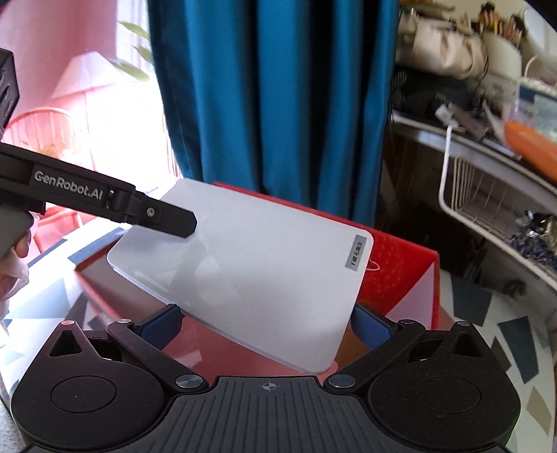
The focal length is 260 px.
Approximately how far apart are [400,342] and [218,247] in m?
0.120

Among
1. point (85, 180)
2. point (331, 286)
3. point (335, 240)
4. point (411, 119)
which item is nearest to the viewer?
point (85, 180)

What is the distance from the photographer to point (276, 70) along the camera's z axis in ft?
1.102

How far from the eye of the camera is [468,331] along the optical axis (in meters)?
0.068

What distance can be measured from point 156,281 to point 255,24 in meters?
0.392

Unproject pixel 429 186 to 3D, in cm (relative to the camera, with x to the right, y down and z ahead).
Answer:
(56.2, -19.5, 75.4)

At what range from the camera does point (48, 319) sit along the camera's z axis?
28.5 cm

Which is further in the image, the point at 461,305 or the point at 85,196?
the point at 461,305

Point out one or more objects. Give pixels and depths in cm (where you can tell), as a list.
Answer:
- open red box (400, 265): 26.0 cm
- white wire basket (487, 198)
- flat white case (243, 275): 14.8 cm

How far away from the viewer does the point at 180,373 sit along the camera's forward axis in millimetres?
60

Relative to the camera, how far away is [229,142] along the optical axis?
0.473 meters

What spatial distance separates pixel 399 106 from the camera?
0.299 meters

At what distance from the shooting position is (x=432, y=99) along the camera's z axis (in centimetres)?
26.3

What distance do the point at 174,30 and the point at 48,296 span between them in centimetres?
52.8

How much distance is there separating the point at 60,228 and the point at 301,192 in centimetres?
80.3

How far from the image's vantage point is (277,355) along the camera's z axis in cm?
11.5

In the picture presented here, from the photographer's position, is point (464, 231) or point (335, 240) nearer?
point (335, 240)

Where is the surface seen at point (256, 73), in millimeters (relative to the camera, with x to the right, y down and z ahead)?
(-16, -280, 361)
